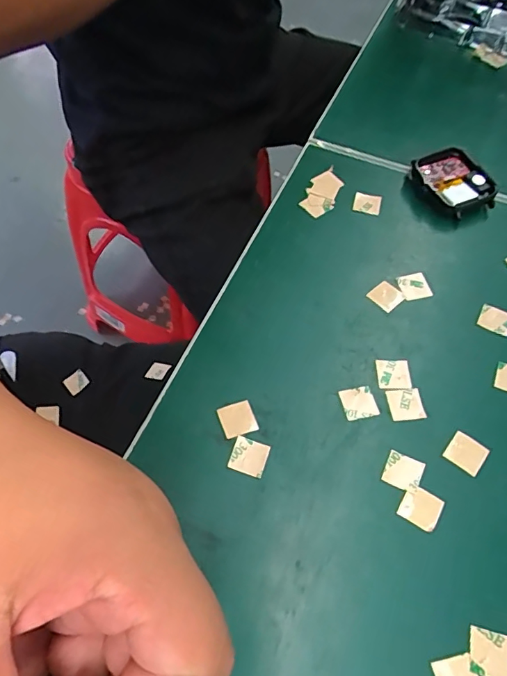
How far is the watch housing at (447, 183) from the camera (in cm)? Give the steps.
Edges: (430, 154), (492, 208)
Physical span ≈ 4.9 cm
Apparent span = √((492 − 430)² + (208 − 154)²) = 82 px
Focal length ≈ 490 px
Depth = focal length × physical span / apparent span = 490 × 4.9 / 82 = 29.3 cm
